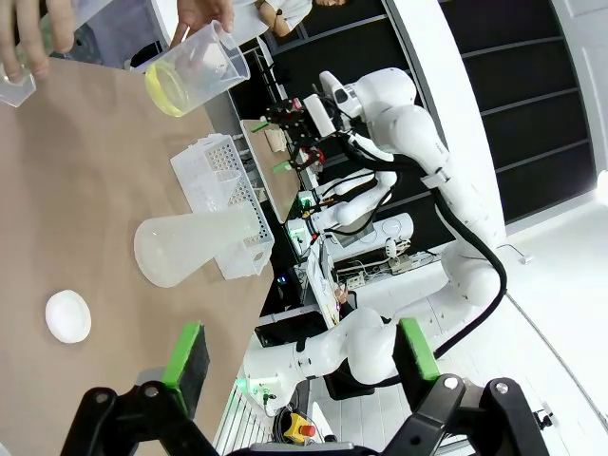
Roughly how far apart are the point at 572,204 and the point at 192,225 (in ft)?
18.713

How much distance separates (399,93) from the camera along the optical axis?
0.622 metres

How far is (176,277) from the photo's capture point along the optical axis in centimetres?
47.0

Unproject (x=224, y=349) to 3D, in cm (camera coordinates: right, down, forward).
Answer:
(-13.9, 20.6, 58.5)

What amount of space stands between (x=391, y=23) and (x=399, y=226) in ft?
8.681

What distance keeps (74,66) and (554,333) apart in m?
3.564

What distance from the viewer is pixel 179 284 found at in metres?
0.518

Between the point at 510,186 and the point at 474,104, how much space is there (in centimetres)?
129.0

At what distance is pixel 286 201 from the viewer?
2.178 metres

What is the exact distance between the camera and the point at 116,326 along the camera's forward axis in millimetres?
352

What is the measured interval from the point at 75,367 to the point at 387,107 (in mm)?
651

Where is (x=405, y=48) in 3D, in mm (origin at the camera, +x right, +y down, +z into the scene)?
(1317, -2369, 3823)

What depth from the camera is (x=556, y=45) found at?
346.0 centimetres

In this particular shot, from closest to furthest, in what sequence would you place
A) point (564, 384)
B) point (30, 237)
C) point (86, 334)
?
point (30, 237) < point (86, 334) < point (564, 384)

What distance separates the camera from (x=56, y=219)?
0.307 meters

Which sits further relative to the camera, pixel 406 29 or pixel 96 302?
pixel 406 29

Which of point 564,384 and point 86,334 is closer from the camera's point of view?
point 86,334

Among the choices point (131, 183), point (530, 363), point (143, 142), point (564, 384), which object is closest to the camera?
point (131, 183)

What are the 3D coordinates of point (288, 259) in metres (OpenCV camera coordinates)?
(-0.083, 0.154, 2.072)

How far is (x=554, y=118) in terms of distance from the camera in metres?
3.810

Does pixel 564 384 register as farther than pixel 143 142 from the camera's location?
Yes

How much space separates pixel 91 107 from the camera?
411mm

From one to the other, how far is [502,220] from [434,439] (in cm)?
505.2
